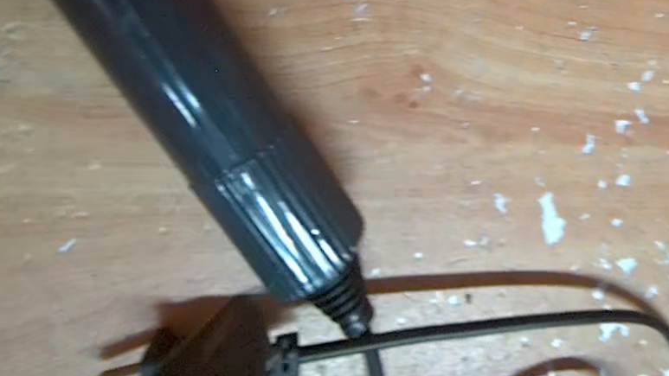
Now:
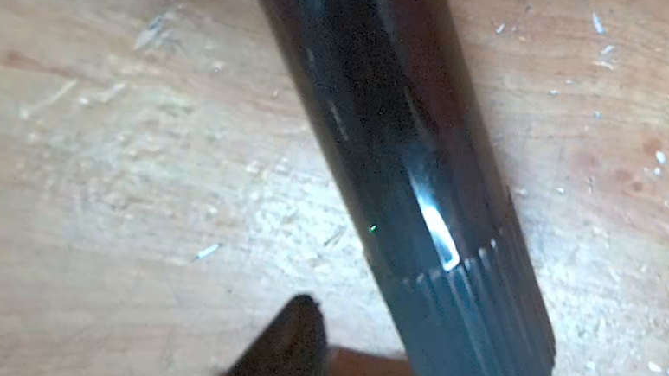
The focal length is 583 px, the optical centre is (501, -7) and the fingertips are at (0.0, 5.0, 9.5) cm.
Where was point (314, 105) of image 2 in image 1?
[127, 92]
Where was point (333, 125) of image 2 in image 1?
[139, 100]
